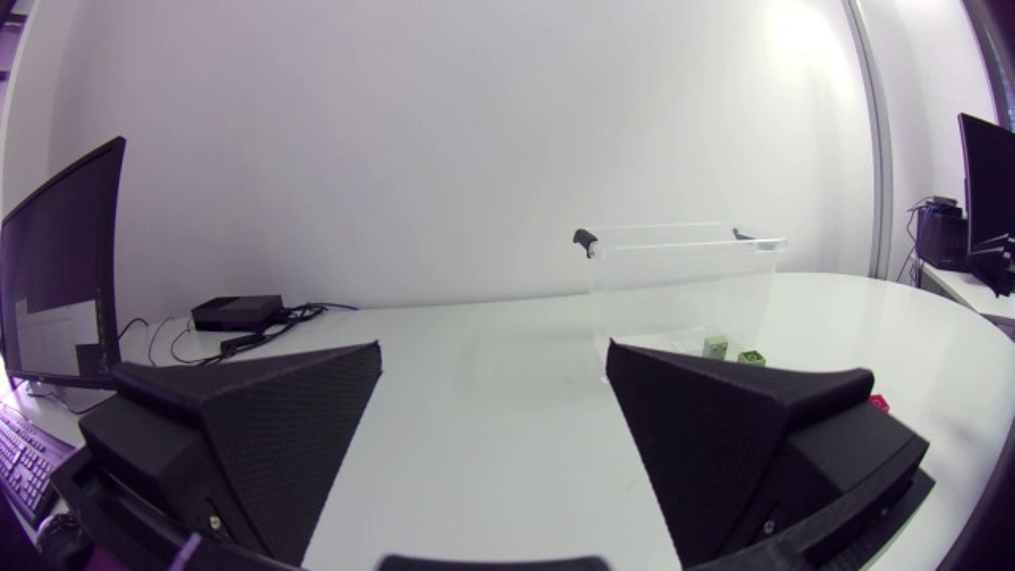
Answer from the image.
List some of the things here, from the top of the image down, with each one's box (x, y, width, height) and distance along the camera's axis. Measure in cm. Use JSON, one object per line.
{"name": "clear plastic bin", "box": [574, 224, 213, 139], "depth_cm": 38.9}
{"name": "black power adapter box", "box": [192, 295, 92, 38], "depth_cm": 66.5}
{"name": "green block", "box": [703, 335, 25, 25], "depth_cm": 41.1}

